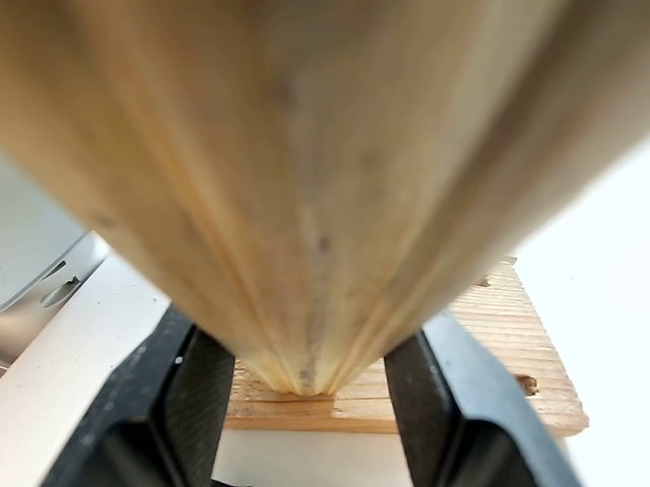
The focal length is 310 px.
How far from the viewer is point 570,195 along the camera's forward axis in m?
0.044

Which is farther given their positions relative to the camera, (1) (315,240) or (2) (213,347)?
(2) (213,347)

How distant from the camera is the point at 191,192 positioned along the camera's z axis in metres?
0.040

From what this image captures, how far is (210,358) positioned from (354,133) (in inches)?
2.33

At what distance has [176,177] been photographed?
39 millimetres

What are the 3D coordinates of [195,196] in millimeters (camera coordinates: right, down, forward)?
(-16, -9, 41)

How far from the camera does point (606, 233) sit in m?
0.345

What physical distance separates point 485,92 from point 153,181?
0.041 meters

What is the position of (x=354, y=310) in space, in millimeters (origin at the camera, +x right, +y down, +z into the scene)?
(7, 10, 60)

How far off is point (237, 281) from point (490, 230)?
1.63 inches

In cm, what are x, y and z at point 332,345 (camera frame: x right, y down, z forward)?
(0.3, 1.9, 6.9)

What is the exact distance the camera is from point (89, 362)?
0.182 metres

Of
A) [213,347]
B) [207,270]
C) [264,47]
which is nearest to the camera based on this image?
[264,47]

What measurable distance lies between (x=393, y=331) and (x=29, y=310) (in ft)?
0.737

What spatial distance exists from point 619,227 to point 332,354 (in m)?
0.452

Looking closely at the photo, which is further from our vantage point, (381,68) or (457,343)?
(457,343)

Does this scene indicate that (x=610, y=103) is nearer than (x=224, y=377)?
Yes

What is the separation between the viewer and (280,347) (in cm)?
7.0

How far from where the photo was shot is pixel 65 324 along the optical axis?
193mm

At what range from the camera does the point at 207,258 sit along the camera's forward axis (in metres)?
0.049

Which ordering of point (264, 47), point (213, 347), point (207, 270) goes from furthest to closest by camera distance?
point (213, 347) > point (207, 270) > point (264, 47)

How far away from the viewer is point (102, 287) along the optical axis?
212mm
